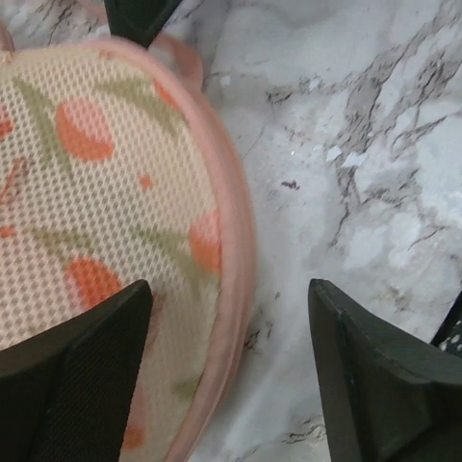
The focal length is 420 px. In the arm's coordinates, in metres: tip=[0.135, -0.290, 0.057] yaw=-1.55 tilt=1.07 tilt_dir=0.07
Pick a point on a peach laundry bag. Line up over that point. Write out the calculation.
Peach laundry bag: at (42, 187)
Going straight down, the gripper lands at: (228, 288)
Error right in the image ≈ -0.071 m
Error up in the image ≈ 0.038 m
Image right, in the arm's axes = (cos(yaw), sin(yaw)) = (cos(-1.55), sin(-1.55)) = (0.021, -1.000)
Image up, in the arm's axes = (-sin(yaw), cos(yaw)) = (1.000, 0.021)
Move = error right × image right + error up × image up = -0.071 × (0.021, -1.000) + 0.038 × (1.000, 0.021) = (0.037, 0.072) m
New position = tip + move = (0.135, -0.290) + (0.037, 0.072) = (0.172, -0.218) m
Distance to move = √(0.037² + 0.072²) = 0.081 m
Lined up before moving (within 0.02 m)? 0.081 ≥ 0.02, so no
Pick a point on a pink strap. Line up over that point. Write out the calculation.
Pink strap: at (187, 58)
Going straight down, the gripper lands at: (228, 288)
Error right in the image ≈ -0.028 m
Error up in the image ≈ 0.122 m
Image right, in the arm's axes = (cos(yaw), sin(yaw)) = (cos(-1.55), sin(-1.55)) = (0.021, -1.000)
Image up, in the arm's axes = (-sin(yaw), cos(yaw)) = (1.000, 0.021)
Move = error right × image right + error up × image up = -0.028 × (0.021, -1.000) + 0.122 × (1.000, 0.021) = (0.121, 0.031) m
New position = tip + move = (0.135, -0.290) + (0.121, 0.031) = (0.256, -0.259) m
Distance to move = √(0.121² + 0.031²) = 0.125 m
Lined up before moving (within 0.02 m)? 0.125 ≥ 0.02, so no
